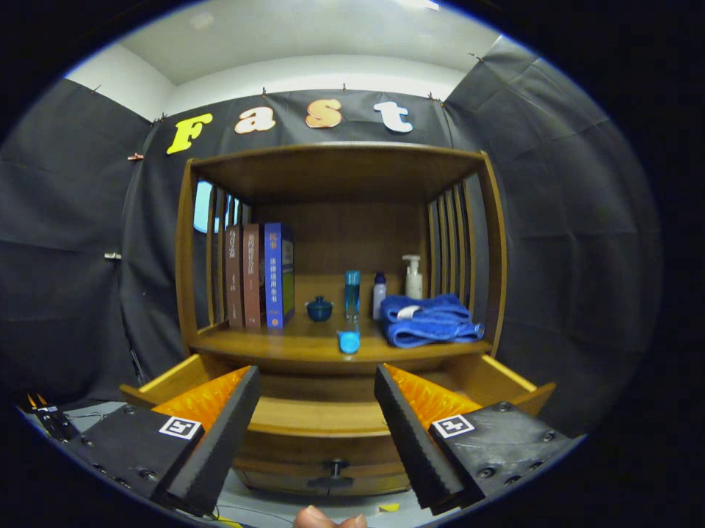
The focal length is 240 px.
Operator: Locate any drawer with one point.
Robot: (x=313, y=413)
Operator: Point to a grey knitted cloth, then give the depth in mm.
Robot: This image doesn't seem to have a grey knitted cloth in it.
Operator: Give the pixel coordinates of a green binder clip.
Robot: I can't tell, because I don't see any green binder clip.
